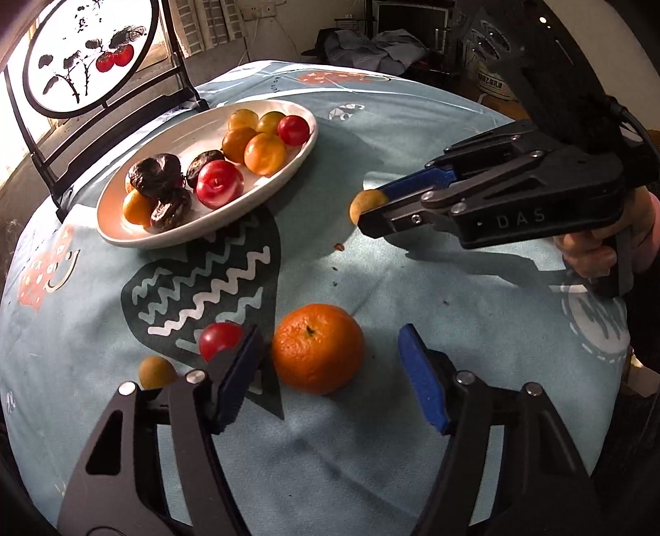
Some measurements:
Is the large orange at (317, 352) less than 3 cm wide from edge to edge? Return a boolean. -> False
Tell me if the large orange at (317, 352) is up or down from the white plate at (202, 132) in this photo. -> Down
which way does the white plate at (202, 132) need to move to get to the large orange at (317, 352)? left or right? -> Right
